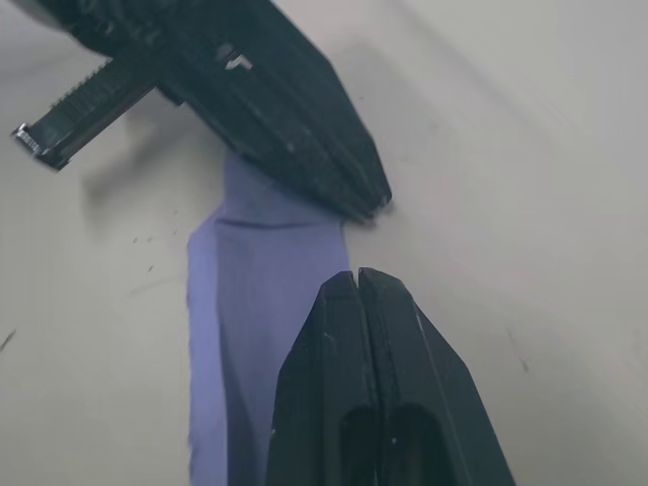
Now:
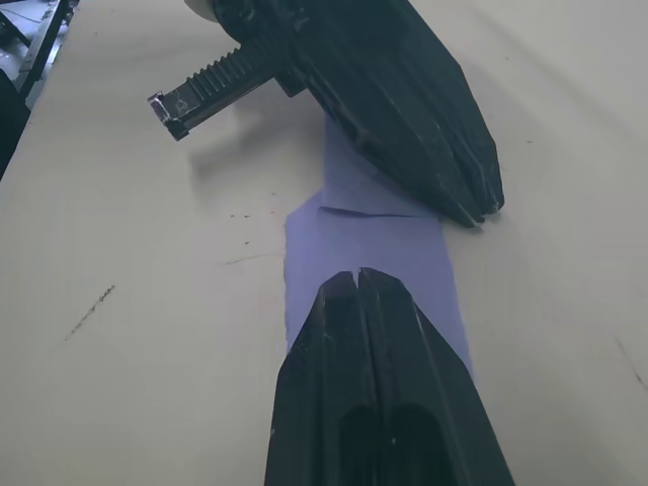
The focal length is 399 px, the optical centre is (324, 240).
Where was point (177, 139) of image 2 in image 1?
[57, 169]
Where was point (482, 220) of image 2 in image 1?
[371, 216]
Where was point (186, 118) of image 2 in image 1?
[60, 148]
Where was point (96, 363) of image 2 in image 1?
out of view
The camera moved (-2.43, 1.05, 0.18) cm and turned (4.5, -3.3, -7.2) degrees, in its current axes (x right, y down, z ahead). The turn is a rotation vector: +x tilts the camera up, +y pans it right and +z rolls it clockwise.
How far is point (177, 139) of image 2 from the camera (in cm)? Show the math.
Match in image 1: (57, 169)
Lens distortion: small
Corrected for the turn = (57, 169) rotated by (-4.5, 3.3, 7.2) degrees = (101, 173)
Parallax in x = 101 − 177 = -76 px
Pixels from centre = 101 − 324 = -223 px
Depth = (focal length × move right − pixels from centre × move ahead) ÷ parallax = (399 × (-2.43) − (-223) × 0.18) ÷ (-76) = (-969.57 − (-40.14)) ÷ (-76) = -929.43 ÷ (-76) = 12.2 cm
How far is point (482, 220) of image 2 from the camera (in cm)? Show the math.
Match in image 1: (371, 216)
Lens distortion: small
Corrected for the turn = (371, 216) rotated by (-4.5, 3.3, 7.2) degrees = (395, 255)
Parallax in x = 395 − 482 = -87 px
Pixels from centre = 395 − 324 = 71 px
Depth = (focal length × move right − pixels from centre × move ahead) ÷ parallax = (399 × (-2.43) − 71 × 0.18) ÷ (-87) = (-969.57 − 12.78) ÷ (-87) = -982.35 ÷ (-87) = 11.3 cm
